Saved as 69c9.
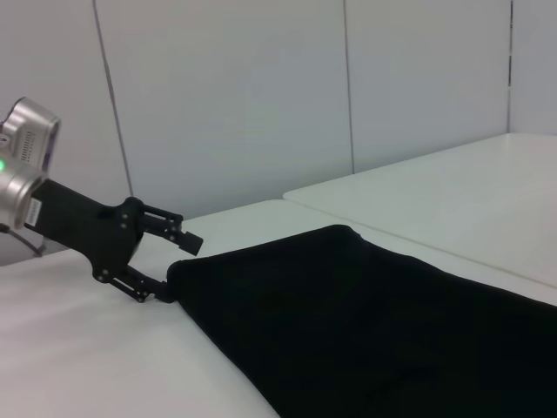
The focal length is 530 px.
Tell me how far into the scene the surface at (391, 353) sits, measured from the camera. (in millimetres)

385 mm

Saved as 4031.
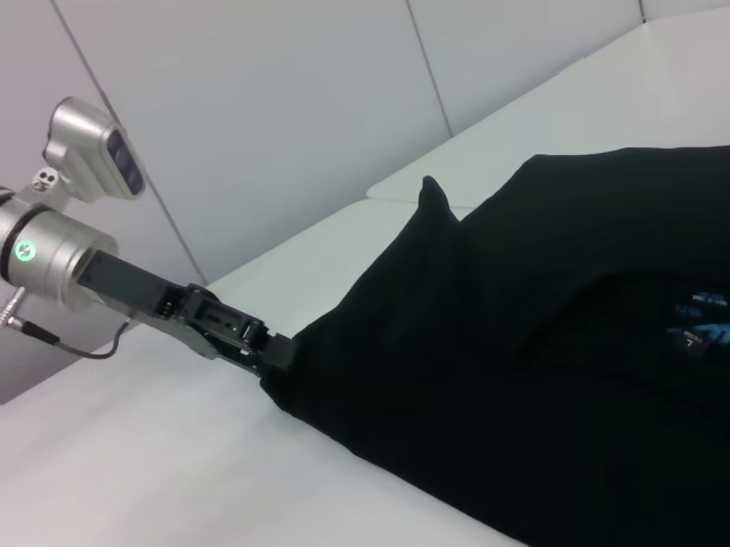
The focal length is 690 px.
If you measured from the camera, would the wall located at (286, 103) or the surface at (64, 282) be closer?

The surface at (64, 282)

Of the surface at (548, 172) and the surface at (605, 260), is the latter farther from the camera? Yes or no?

No

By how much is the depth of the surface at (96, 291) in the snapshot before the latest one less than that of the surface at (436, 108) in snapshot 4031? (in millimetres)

407 mm

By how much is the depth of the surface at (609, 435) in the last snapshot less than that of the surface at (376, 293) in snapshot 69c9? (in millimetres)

138 mm

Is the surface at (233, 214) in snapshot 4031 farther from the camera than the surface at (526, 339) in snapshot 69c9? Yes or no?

Yes

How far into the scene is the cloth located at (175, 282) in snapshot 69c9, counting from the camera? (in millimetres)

529 mm

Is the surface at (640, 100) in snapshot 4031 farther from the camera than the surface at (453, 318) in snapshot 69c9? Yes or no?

Yes

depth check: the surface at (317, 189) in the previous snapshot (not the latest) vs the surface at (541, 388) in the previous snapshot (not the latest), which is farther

The surface at (317, 189) in the previous snapshot (not the latest)

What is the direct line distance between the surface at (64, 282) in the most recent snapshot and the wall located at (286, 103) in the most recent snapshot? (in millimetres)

466 mm

